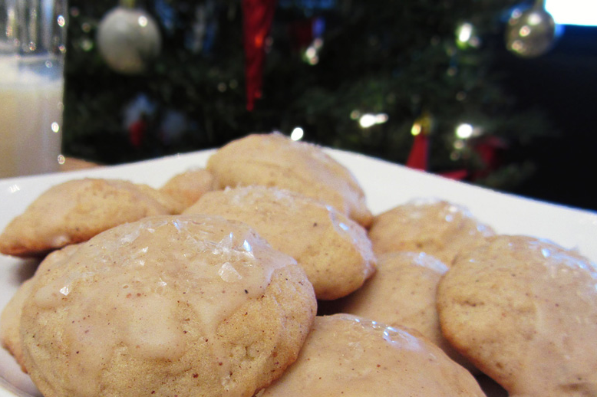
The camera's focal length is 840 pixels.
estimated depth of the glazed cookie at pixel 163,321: 171 mm
